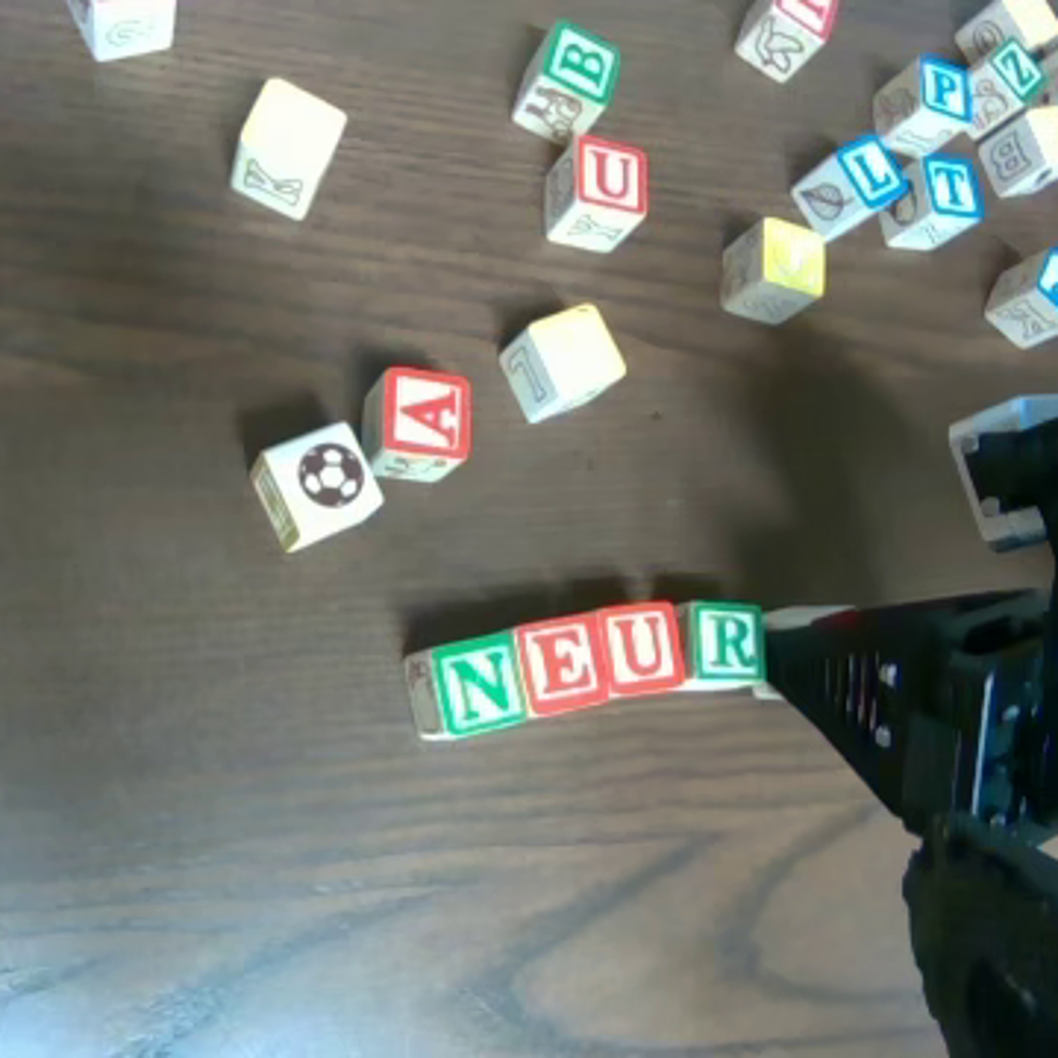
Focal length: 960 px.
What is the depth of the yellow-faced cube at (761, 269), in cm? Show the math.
True size ≈ 4.1 cm
Endpoints: (723, 266), (825, 276)
Apparent size = √((825 − 723)² + (276 − 266)²) = 102 px
Distance from the camera = focal length × true size / apparent size = 960 × 4.1 / 102 = 38.6 cm
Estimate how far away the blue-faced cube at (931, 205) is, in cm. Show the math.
True size ≈ 4.1 cm
Endpoints: (931, 157), (931, 248)
Apparent size = 248 − 157 = 91 px
Distance from the camera = focal length × true size / apparent size = 960 × 4.1 / 91 = 43.3 cm
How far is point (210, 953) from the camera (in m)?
0.290
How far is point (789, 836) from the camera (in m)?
0.364
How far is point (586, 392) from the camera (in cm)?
34.4
